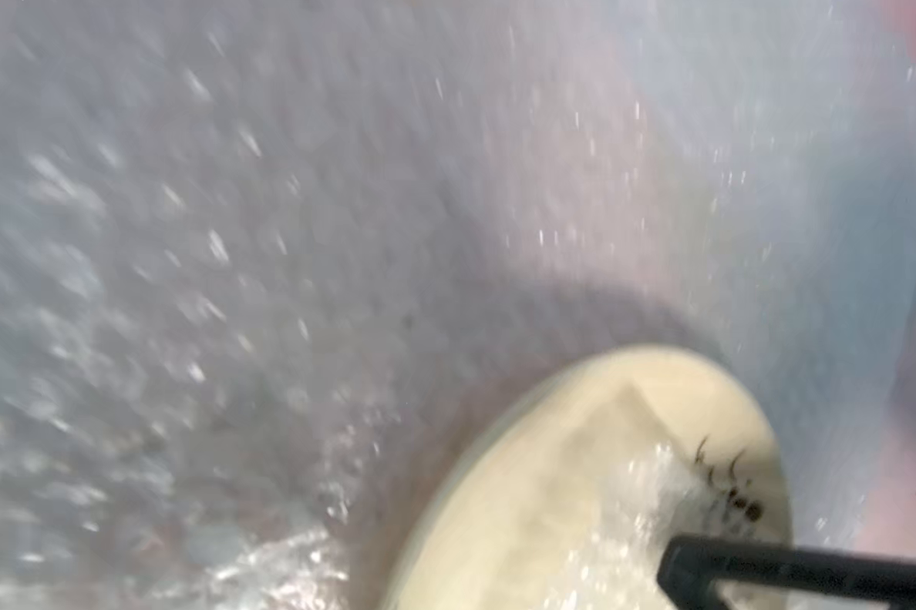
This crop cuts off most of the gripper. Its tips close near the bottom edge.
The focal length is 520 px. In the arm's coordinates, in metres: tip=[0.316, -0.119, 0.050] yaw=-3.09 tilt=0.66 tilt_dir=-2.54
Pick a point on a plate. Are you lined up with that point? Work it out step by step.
Plate: at (562, 475)
Going straight down, the gripper lands at: (463, 544)
Error right in the picture ~ 0.026 m
Error up in the picture ~ 0.009 m
Picture right, in the arm's axes = (cos(yaw), sin(yaw)) = (cos(-3.09), sin(-3.09)) = (-0.999, -0.052)
Picture up, in the arm's axes = (-sin(yaw), cos(yaw)) = (0.052, -0.999)
Move = error right * picture right + error up * picture up = 0.026 * (-0.999, -0.052) + 0.009 * (0.052, -0.999) = (-0.026, -0.010) m
Target = tip + move = (0.316, -0.119) + (-0.026, -0.010) = (0.290, -0.129) m
Distance to move = sqrt((-0.026)**2 + (-0.010)**2) = 0.028 m
Lined up (within 0.02 m)? 0.028 >= 0.02, so no
